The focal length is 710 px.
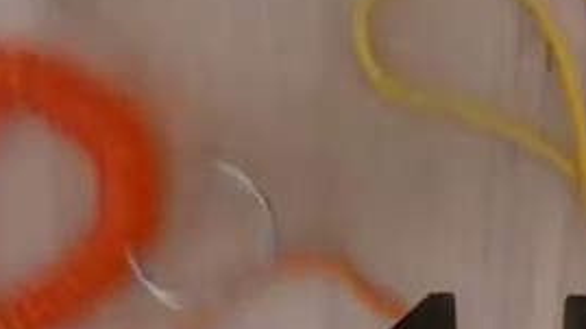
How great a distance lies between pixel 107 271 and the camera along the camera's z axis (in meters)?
0.132

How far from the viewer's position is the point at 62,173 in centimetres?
13.1

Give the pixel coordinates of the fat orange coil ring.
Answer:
(5, 197)

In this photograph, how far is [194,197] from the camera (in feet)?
0.430

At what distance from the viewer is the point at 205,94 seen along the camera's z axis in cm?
12.7

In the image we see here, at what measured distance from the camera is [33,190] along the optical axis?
0.435 feet

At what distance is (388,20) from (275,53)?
0.020 meters

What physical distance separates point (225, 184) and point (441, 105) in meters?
0.041

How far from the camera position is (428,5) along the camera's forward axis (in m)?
0.121

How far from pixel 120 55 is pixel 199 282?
0.137 ft

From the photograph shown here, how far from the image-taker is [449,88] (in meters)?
0.124

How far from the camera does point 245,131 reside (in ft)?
0.420

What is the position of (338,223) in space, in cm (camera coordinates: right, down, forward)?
(0.9, 1.1, 13.1)

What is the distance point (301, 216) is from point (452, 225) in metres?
0.028

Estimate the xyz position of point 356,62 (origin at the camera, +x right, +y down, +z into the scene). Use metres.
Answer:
(0.011, -0.018, 0.124)
